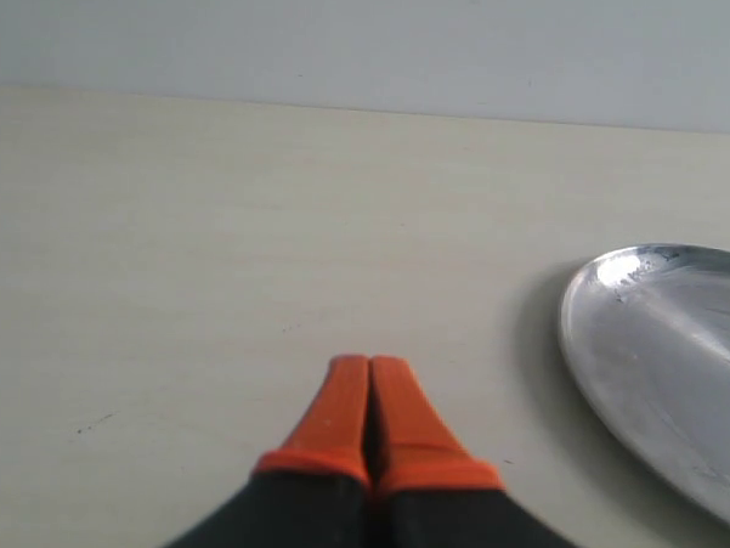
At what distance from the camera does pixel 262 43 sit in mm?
600

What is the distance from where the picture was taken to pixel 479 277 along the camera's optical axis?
0.432m

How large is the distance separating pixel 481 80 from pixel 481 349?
1.218 feet

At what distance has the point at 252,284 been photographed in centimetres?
40.3

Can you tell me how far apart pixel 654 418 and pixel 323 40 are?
0.459 metres

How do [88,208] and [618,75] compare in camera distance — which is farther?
[618,75]

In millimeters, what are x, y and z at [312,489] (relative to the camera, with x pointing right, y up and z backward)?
(-6, -26, -74)

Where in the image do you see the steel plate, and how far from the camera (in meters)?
(674,368), 0.376 meters

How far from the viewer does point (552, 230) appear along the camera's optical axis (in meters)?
0.491

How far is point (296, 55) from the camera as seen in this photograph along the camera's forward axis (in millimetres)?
609

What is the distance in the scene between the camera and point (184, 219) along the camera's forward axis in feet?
1.492

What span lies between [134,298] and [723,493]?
34.7cm

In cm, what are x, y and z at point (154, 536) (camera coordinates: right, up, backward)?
(-9.0, -11.3, -26.7)

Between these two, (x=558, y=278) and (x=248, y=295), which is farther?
(x=558, y=278)

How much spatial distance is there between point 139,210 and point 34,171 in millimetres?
106

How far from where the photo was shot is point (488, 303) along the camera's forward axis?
0.410 m

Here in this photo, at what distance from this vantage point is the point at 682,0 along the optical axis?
1.947 ft

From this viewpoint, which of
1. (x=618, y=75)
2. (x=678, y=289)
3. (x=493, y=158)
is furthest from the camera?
(x=618, y=75)
